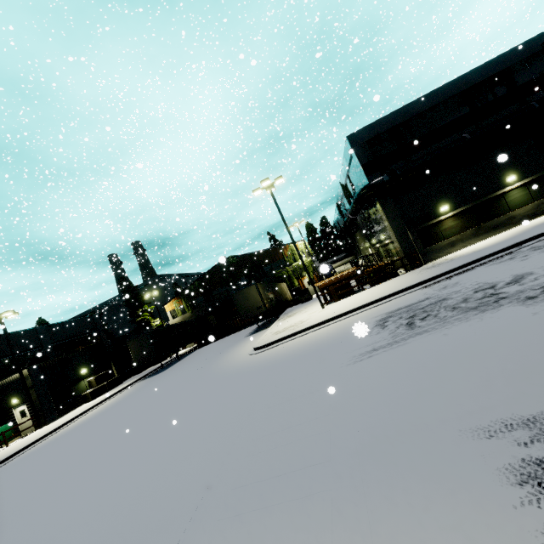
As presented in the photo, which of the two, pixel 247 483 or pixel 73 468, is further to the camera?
pixel 73 468

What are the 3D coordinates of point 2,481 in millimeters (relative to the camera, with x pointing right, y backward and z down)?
(-12069, -12164, 9370)

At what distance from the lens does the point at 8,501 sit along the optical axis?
365 inches

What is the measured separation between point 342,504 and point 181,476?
4026mm

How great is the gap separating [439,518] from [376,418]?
2099 mm

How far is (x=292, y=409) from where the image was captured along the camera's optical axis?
6.77 m

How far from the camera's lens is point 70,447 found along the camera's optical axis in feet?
42.2

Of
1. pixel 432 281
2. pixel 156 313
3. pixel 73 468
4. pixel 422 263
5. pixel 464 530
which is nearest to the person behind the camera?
pixel 464 530

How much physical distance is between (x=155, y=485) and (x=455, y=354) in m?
7.20

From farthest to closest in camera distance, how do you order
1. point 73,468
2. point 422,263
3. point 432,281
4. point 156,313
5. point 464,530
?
point 156,313, point 422,263, point 432,281, point 73,468, point 464,530

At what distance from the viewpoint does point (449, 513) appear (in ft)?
9.36

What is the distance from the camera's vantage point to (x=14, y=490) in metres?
10.1

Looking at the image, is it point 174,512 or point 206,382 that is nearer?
point 174,512

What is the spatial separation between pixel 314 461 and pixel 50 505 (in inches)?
315

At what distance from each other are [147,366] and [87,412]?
12679mm

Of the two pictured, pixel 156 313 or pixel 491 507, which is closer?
pixel 491 507

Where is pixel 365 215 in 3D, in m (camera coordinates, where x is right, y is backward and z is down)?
(9.31, -26.97, -5.60)

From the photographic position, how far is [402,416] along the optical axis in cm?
469

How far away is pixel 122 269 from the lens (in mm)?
70750

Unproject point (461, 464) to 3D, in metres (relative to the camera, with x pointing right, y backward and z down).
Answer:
(2.32, -3.34, 2.37)

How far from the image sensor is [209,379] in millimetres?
14141

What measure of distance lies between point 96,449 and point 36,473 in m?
2.90

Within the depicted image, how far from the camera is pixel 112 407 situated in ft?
61.4
